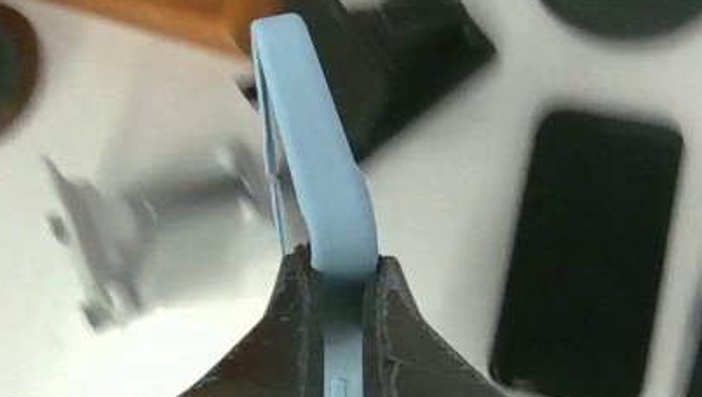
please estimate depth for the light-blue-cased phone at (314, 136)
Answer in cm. Approx. 13.1 cm
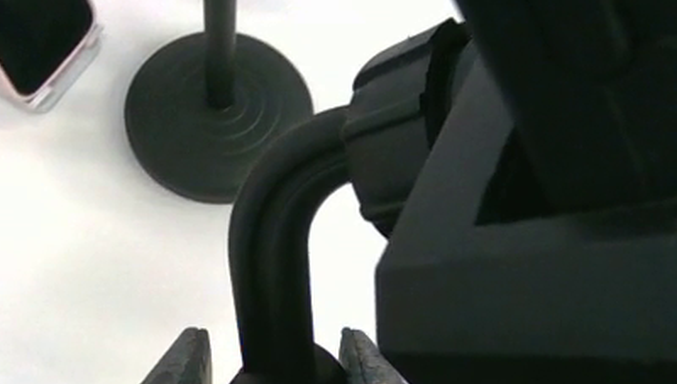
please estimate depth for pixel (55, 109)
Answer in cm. Approx. 43.1 cm
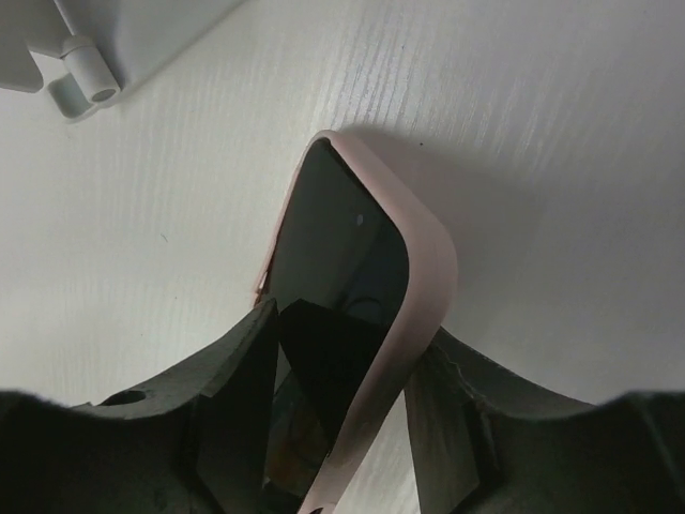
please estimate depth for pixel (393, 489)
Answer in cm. Approx. 18.7 cm
